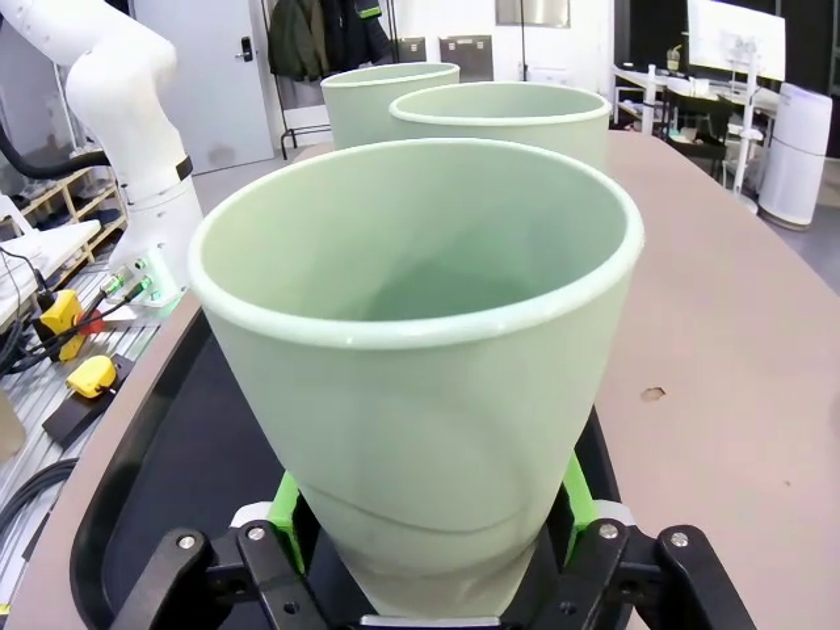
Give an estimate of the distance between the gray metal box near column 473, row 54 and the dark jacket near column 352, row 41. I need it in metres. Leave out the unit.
1.013
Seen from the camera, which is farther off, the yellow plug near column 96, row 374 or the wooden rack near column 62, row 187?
wooden rack
